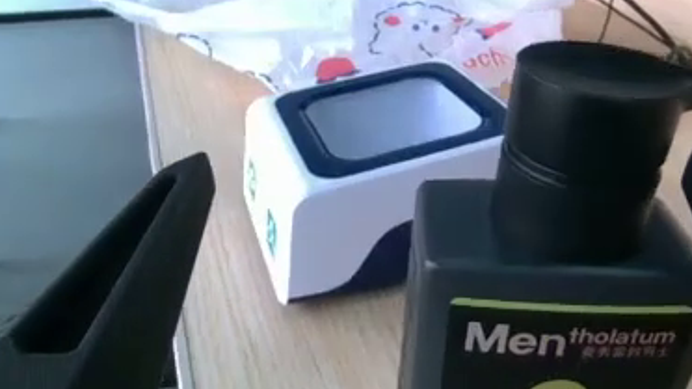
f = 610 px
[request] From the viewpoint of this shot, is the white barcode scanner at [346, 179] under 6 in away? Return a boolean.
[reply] false
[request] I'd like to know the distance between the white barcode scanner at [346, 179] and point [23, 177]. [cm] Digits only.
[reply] 199
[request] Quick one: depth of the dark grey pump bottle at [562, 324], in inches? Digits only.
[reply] 5
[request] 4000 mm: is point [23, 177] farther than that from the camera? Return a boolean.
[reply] false
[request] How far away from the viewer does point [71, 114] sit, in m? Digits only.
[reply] 2.34
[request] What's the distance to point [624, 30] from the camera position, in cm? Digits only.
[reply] 57
